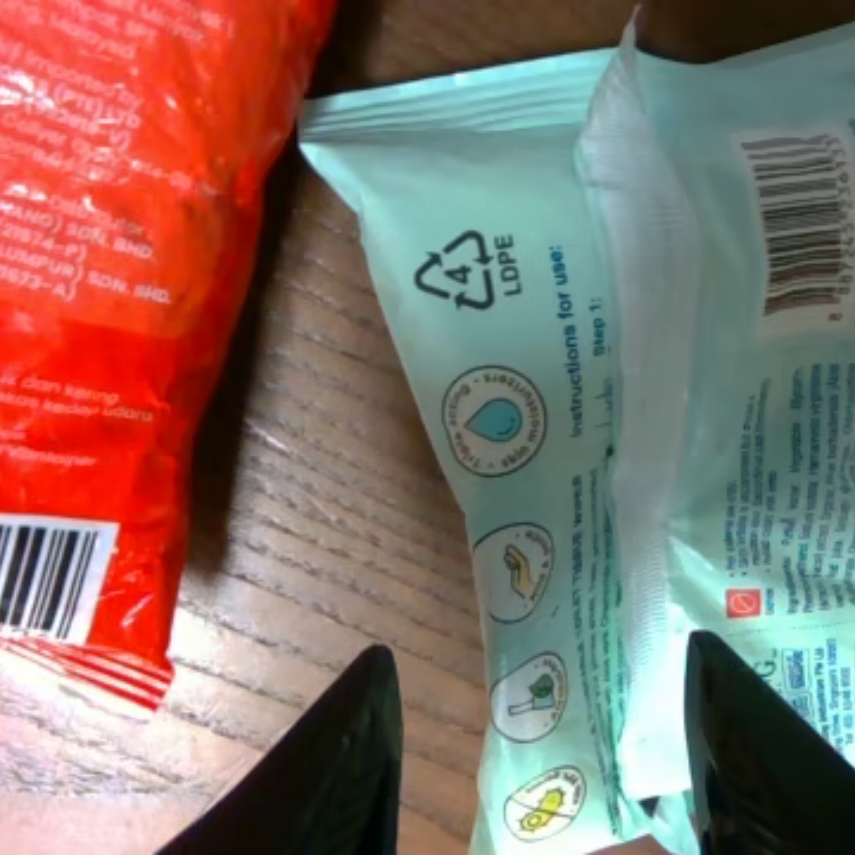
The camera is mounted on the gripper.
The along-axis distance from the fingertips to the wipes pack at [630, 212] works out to 43 millimeters.
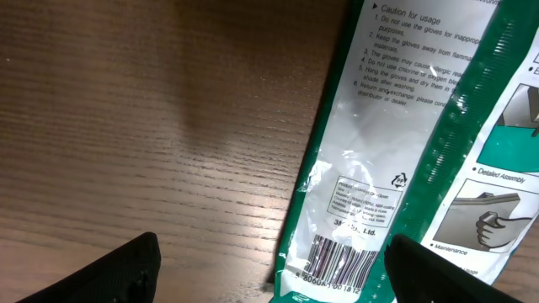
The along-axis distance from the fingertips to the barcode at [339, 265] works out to 42 millimeters.
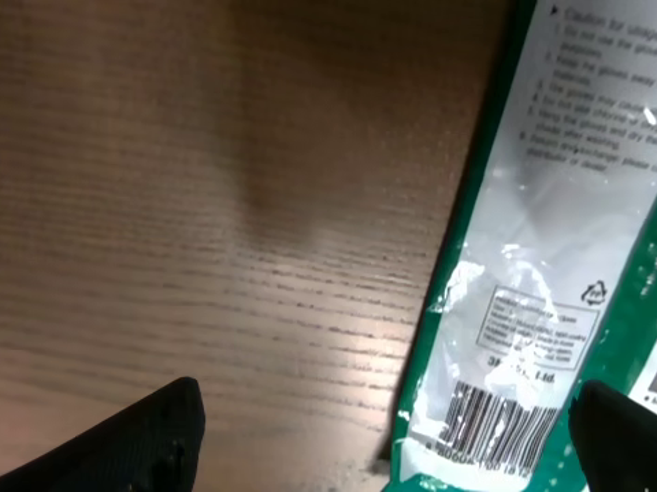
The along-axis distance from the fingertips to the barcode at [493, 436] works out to 37 millimeters.
